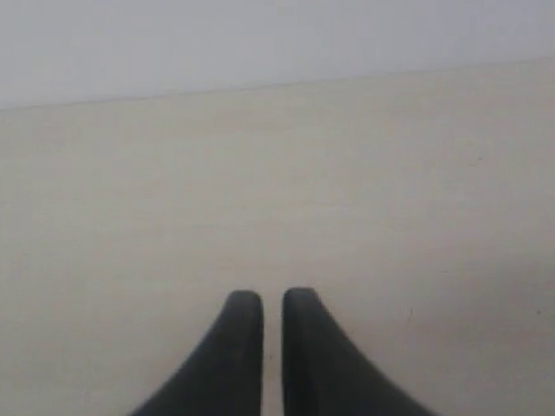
what is distance of the spot at pixel 180,225 to the camera
Answer in cm. Format: JSON
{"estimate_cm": 47.7}
Depth-wise, how much farther is the spot at pixel 336,108 than the spot at pixel 3,281 (cm)? Format: JSON
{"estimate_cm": 18.3}
Which of the spot at pixel 449,238 and the spot at pixel 520,326 is at the front, depth-wise? Format: JSON
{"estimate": "spot at pixel 520,326"}
Let me know the depth of the spot at pixel 424,23. Answer in cm. Format: JSON
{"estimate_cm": 64.5}
Tell me how far into the scene the spot at pixel 266,226 sits, measured from the camera. Answer in cm. Format: JSON
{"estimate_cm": 46.3}
How much distance lies between the spot at pixel 266,226 and the spot at pixel 180,225, point to point (cm)? Format: JSON
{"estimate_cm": 6.7}
